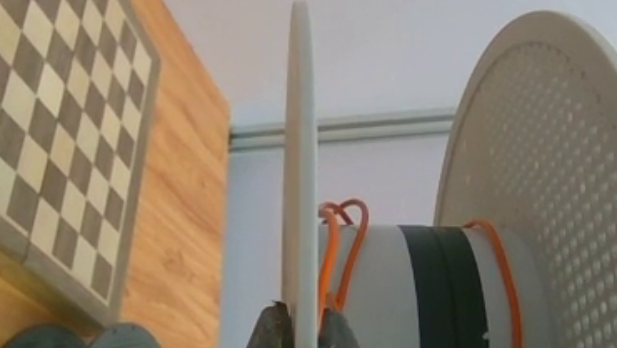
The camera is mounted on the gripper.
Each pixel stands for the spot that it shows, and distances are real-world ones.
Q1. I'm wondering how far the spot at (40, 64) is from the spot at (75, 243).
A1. 13.0 centimetres.

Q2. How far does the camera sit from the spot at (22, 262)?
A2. 46.3 centimetres.

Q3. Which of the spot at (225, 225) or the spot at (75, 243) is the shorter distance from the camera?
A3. The spot at (75, 243).

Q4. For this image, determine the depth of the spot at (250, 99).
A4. 101.0 centimetres.

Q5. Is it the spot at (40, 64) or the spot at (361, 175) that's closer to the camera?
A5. The spot at (40, 64).

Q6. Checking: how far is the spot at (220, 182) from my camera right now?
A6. 95.9 centimetres.

